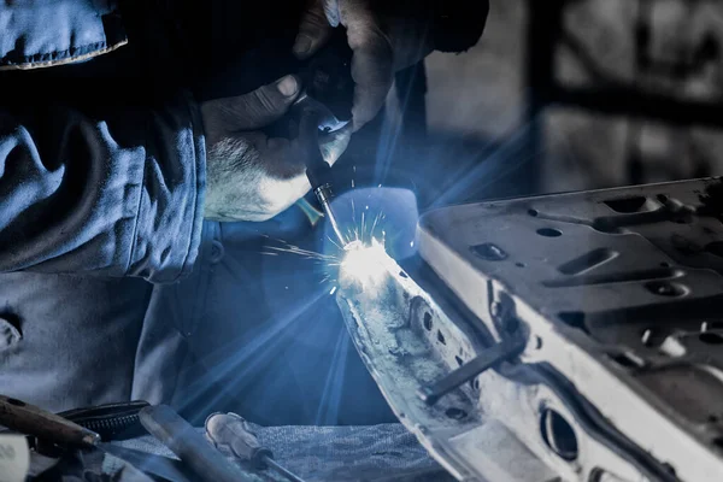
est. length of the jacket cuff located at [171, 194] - 148 mm
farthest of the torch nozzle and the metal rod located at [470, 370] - the torch nozzle
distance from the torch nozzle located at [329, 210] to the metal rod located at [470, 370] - 243 mm
